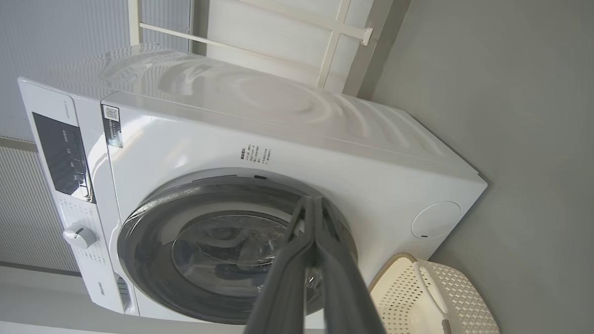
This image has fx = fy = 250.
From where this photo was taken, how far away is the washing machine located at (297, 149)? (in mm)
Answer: I'd say 398mm.
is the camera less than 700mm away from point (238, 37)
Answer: No.
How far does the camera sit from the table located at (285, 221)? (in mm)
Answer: I can't find the table in this picture.
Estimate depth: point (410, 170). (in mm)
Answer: Looks like 430mm.
